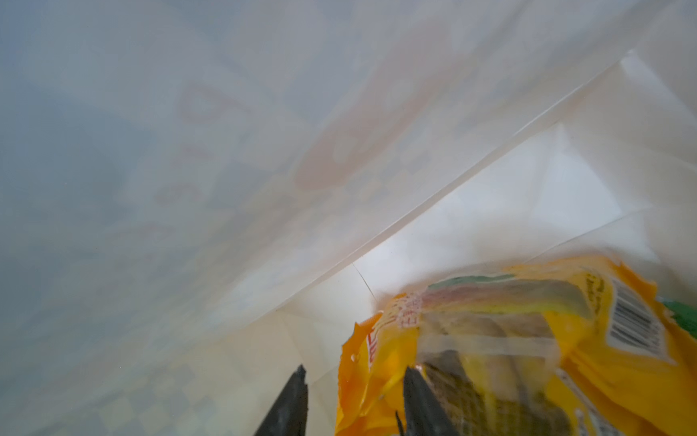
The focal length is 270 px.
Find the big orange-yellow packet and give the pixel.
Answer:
(518, 352)

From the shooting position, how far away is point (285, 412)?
0.07 m

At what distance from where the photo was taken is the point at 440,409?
0.224 feet

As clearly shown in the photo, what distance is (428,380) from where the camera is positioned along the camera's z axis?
12.4cm

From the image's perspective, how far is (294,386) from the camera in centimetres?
7.8

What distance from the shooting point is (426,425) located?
6.3cm
